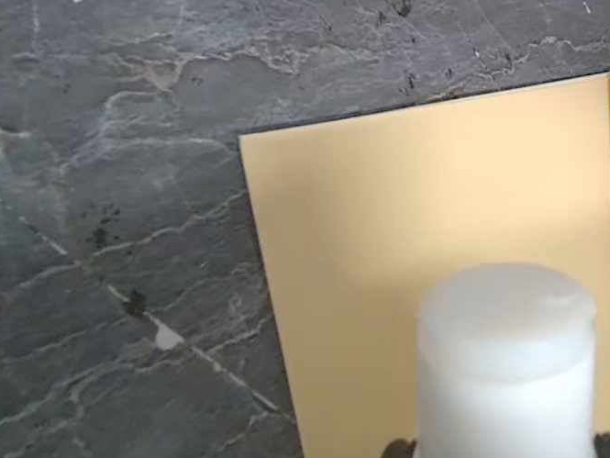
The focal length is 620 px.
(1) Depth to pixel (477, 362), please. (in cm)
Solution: About 7.1 cm.
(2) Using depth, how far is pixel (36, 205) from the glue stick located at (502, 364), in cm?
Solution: About 9.0 cm.
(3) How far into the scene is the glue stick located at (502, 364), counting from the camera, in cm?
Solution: About 7.0 cm.
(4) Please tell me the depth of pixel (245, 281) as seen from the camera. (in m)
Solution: About 0.129 m.
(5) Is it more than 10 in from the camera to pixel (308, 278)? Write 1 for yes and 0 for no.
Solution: 0
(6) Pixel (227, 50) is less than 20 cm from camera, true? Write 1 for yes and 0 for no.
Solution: 1
